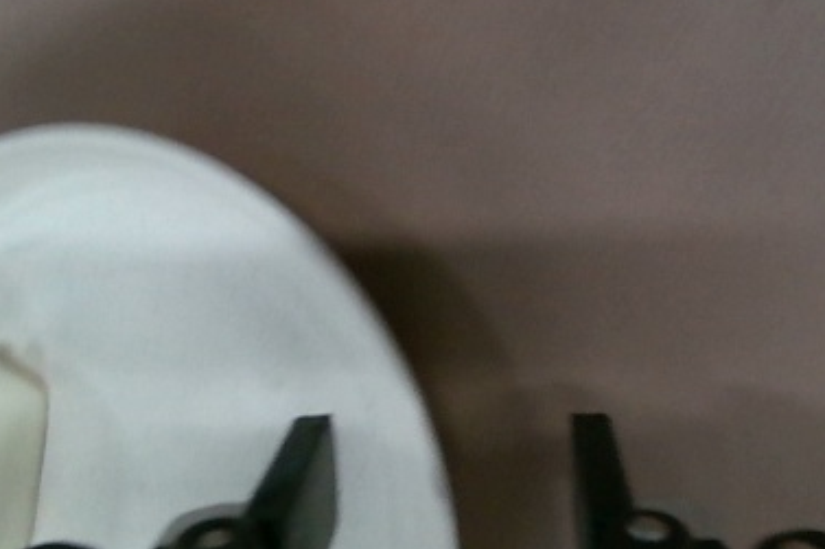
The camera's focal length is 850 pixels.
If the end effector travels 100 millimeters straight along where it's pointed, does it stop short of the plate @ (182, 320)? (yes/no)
no
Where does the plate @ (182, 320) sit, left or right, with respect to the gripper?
To reach the plate @ (182, 320), the hand has to go left.
